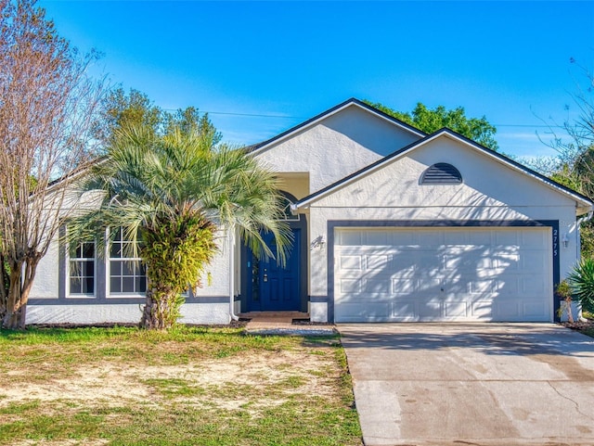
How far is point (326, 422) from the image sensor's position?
625cm

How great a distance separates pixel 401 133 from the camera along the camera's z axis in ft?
51.4

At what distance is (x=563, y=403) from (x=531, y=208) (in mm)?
7534

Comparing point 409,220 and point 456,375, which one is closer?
point 456,375

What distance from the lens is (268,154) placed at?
50.0ft

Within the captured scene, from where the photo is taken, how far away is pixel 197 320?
14.1 metres

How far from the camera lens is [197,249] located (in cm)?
1149

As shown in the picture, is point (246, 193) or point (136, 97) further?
point (136, 97)

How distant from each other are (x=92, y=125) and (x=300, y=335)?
6856mm

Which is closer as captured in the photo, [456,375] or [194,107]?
[456,375]

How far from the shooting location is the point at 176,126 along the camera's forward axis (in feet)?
39.2

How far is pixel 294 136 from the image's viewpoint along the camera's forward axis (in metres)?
15.3

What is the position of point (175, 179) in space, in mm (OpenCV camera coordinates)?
(-2274, -819, 10914)

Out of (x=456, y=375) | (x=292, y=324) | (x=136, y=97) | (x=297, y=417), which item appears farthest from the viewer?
(x=136, y=97)

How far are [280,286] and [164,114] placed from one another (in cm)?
1935

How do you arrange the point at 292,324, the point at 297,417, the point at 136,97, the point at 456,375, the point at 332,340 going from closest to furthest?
the point at 297,417
the point at 456,375
the point at 332,340
the point at 292,324
the point at 136,97

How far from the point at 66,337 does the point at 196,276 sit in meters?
2.79

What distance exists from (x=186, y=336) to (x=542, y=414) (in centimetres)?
691

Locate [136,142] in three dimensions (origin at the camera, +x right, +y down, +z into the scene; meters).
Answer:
(-3.07, -1.55, 11.15)

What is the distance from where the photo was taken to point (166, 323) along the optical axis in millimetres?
11680

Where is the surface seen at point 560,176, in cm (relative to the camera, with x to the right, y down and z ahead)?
(941, -166, 2078)

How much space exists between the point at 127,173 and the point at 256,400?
5778mm

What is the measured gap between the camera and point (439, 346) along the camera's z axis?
10.6 meters
